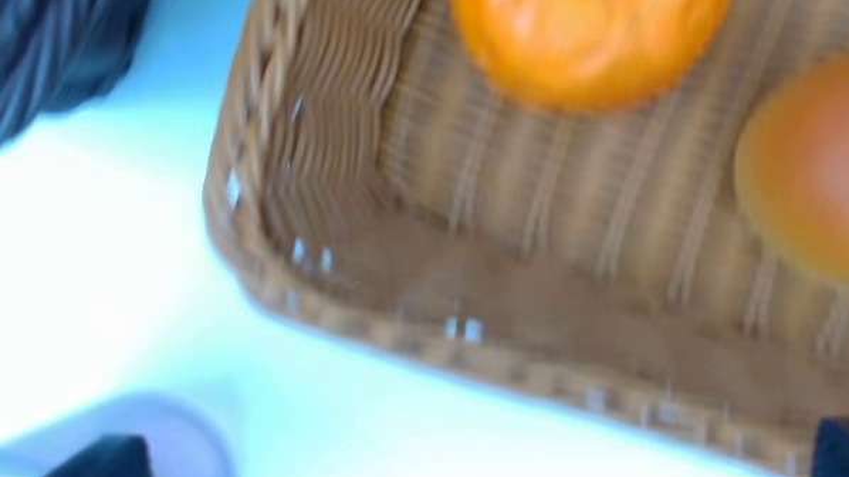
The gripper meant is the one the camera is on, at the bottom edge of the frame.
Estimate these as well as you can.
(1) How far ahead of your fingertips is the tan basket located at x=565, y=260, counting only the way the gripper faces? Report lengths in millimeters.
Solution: about 168 mm
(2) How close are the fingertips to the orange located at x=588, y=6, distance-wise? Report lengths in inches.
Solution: about 6.2 in
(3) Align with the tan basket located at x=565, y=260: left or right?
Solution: right
